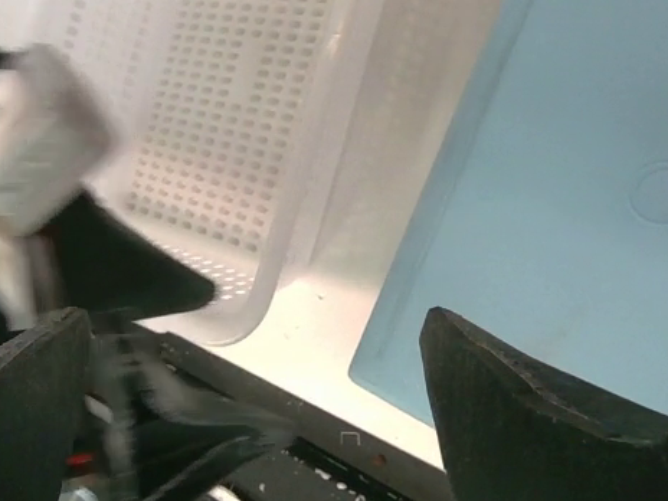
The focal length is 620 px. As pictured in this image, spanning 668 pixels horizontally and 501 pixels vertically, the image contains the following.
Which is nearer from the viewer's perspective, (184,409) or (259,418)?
(184,409)

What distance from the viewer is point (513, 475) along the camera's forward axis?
0.100 metres

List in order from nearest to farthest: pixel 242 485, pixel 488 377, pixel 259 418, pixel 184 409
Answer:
pixel 488 377 < pixel 184 409 < pixel 259 418 < pixel 242 485

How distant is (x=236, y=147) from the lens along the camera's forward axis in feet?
1.506

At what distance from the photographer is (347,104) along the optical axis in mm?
419

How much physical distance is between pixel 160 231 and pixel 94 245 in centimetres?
22.9

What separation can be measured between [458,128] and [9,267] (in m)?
0.212

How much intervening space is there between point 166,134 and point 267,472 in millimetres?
272

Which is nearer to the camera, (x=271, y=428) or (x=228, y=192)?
(x=271, y=428)

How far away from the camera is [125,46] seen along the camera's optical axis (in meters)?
0.519

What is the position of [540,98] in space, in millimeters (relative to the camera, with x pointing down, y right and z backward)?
(-67, 90, -286)

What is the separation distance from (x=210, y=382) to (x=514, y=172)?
27.7cm

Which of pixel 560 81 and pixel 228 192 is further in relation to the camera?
pixel 228 192

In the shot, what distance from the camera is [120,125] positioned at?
516 millimetres

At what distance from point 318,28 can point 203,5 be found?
0.112 meters

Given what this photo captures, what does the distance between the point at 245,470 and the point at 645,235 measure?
29.9 cm

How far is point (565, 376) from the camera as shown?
10.5 centimetres

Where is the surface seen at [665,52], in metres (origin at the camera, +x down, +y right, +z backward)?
(-0.080, 0.133, -0.266)

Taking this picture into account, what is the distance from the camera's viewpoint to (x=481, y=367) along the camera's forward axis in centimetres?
11.3

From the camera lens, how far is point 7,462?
9.4 cm

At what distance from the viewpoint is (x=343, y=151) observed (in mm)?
419

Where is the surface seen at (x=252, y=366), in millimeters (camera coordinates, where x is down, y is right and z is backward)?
(83, -59, -441)

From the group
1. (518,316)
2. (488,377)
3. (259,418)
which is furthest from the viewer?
(518,316)
